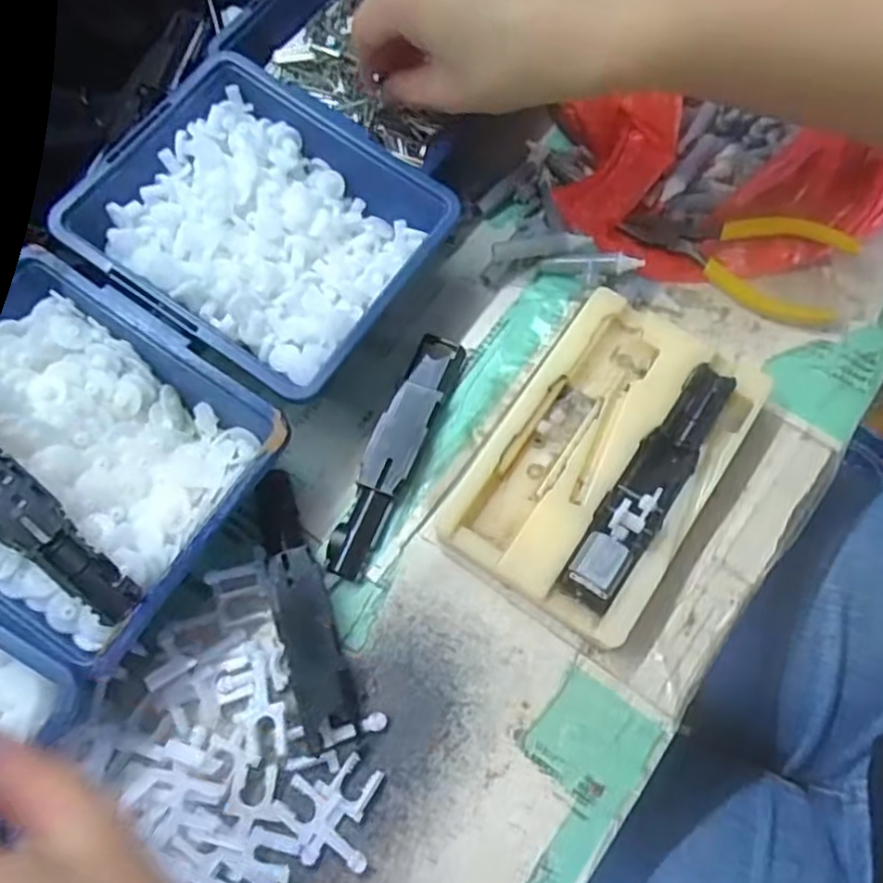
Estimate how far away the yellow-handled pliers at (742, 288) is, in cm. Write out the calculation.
Edges: (620, 224), (860, 249)
Physical span across the line of sight ~ 11.7 cm
Span in the image = sqrt((860 - 620)**2 + (249 - 224)**2) = 241 px
Focal length ~ 710 px
Depth = focal length * physical span / span in the image = 710 * 11.7 / 241 = 34.5 cm
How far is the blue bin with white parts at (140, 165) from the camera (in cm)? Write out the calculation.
Edges: (131, 133), (384, 310)
Physical span across the line of sight ~ 14.2 cm
Span in the image = sqrt((384 - 131)**2 + (310 - 133)**2) = 309 px
Depth = focal length * physical span / span in the image = 710 * 14.2 / 309 = 32.6 cm
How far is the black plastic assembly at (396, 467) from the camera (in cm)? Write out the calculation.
Edges: (447, 339), (333, 574)
Physical span across the line of sight ~ 11.7 cm
Span in the image = sqrt((447 - 333)**2 + (574 - 339)**2) = 261 px
Depth = focal length * physical span / span in the image = 710 * 11.7 / 261 = 31.8 cm
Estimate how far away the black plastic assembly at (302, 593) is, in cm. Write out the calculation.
Edges: (267, 472), (335, 725)
Physical span across the line of sight ~ 11.0 cm
Span in the image = sqrt((335 - 267)**2 + (725 - 472)**2) = 262 px
Depth = focal length * physical span / span in the image = 710 * 11.0 / 262 = 29.8 cm
